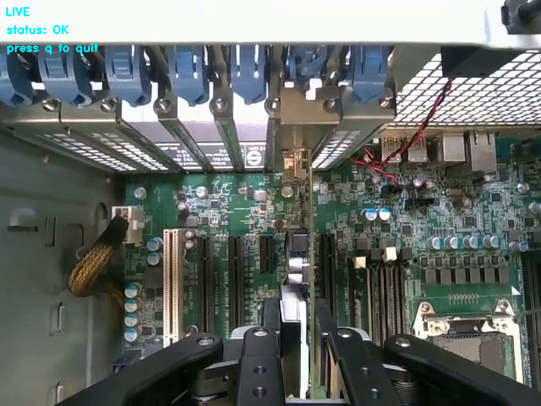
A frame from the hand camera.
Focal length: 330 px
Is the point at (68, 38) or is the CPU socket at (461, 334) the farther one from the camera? the CPU socket at (461, 334)
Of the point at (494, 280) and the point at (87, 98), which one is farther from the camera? the point at (494, 280)
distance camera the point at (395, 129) 199 millimetres
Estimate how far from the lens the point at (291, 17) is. 81 millimetres
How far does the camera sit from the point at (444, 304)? 227 millimetres
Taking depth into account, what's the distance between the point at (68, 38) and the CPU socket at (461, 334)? 262 millimetres
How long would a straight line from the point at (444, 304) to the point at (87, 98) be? 239 millimetres
